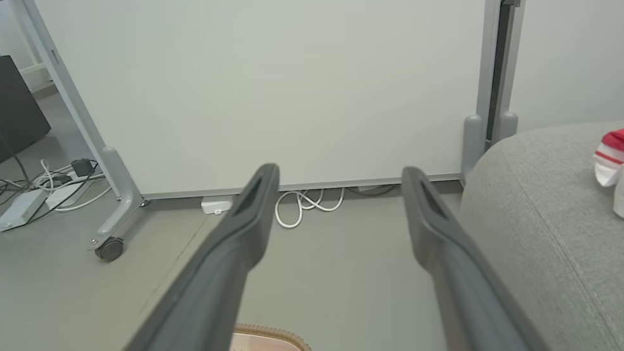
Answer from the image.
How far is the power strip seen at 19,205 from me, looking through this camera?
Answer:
about 116.9 cm
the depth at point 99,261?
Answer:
about 87.8 cm
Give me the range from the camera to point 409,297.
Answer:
about 60.9 cm
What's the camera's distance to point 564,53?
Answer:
about 57.0 cm
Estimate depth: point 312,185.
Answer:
about 86.0 cm
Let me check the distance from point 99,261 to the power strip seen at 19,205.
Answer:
about 57.1 cm
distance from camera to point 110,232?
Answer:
about 86.6 cm
